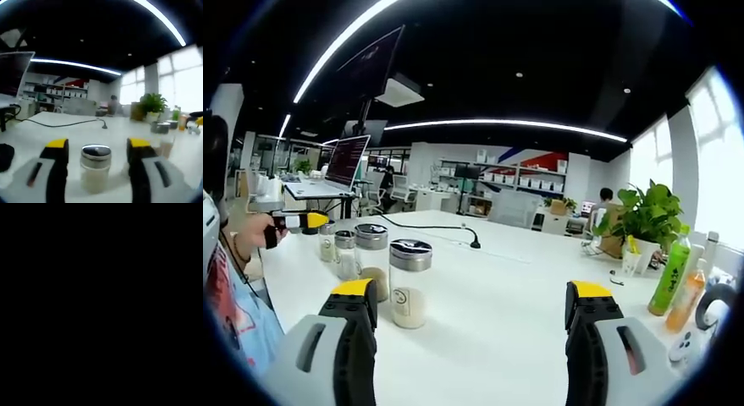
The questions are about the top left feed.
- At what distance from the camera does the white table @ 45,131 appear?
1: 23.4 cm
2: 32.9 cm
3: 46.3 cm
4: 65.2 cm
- 2
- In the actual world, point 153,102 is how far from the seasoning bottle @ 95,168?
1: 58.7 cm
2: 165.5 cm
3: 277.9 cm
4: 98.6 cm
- 4
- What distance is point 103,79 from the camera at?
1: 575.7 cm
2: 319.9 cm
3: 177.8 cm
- 1
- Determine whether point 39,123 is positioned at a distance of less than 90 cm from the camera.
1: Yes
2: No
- 1
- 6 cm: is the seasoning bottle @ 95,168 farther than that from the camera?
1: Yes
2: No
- 1
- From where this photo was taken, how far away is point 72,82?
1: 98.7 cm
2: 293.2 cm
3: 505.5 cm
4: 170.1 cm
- 3
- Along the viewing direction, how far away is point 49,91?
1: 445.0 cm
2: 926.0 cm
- 1
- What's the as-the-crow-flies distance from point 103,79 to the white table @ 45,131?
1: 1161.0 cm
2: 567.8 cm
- 2
